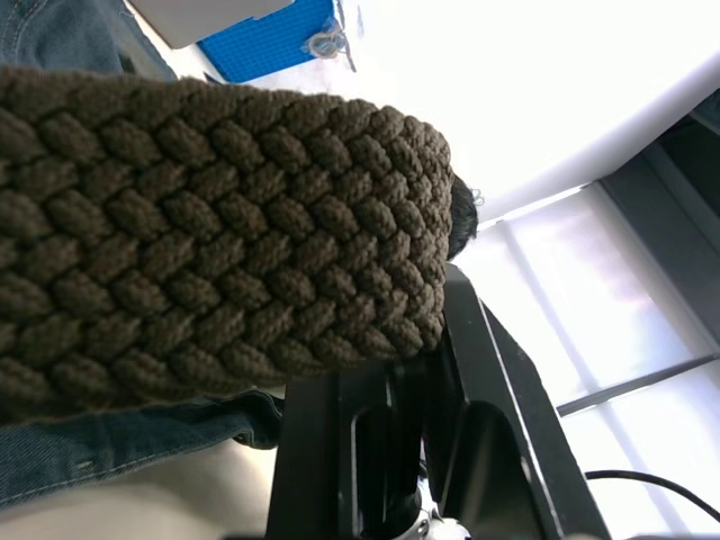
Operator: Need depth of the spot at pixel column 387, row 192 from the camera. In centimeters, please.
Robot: 6.1 centimeters
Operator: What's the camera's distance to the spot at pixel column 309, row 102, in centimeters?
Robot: 5.8 centimeters
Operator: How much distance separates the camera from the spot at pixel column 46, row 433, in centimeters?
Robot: 15.8 centimeters
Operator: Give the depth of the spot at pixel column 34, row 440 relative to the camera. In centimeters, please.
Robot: 15.2 centimeters
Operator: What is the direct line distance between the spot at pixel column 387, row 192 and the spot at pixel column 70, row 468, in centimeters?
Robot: 17.3 centimeters
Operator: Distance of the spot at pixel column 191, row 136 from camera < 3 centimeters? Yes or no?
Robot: no
